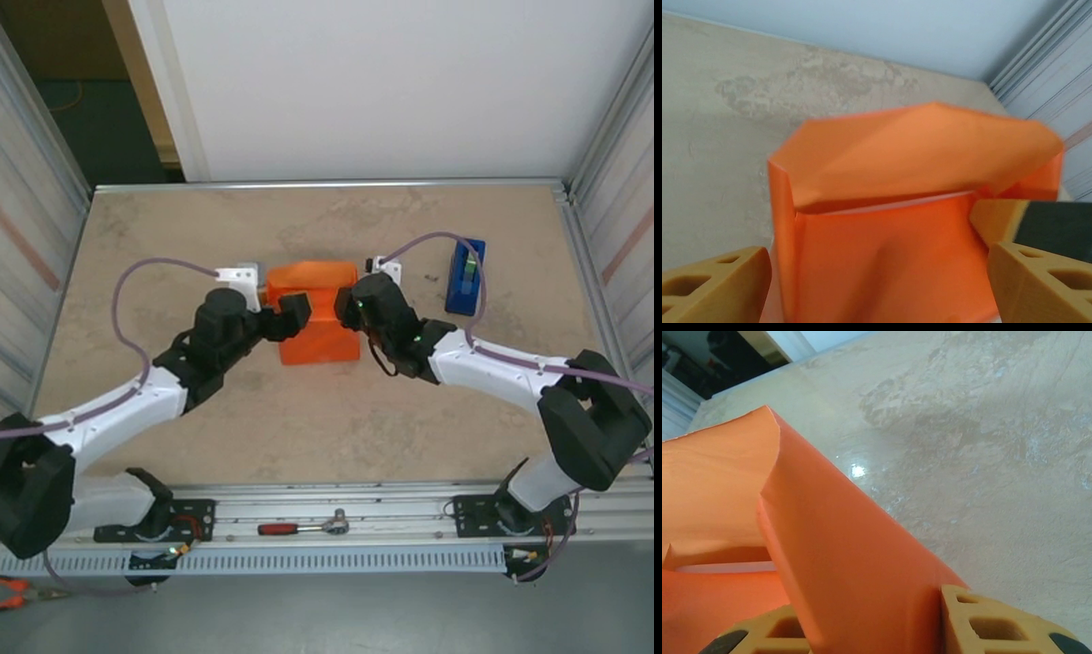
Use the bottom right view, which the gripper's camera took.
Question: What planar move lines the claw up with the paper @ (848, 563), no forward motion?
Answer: Pointing the fingers straight at the paper @ (848, 563) calls for a shift of 1.2 centimeters left and 2.7 centimeters up.

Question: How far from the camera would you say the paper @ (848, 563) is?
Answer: In this image, the depth of the paper @ (848, 563) is roughly 6.9 centimeters.

